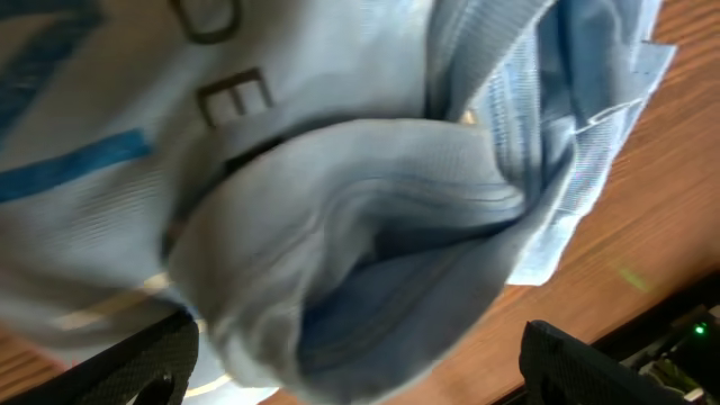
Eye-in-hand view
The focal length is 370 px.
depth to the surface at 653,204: 26.3 centimetres
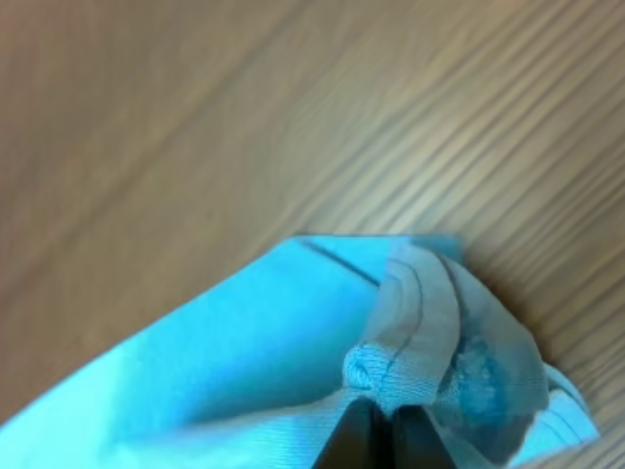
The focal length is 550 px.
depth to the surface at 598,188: 25.9 centimetres
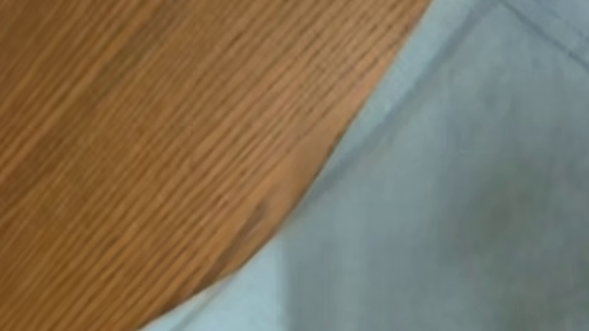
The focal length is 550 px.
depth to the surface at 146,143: 23.5 centimetres
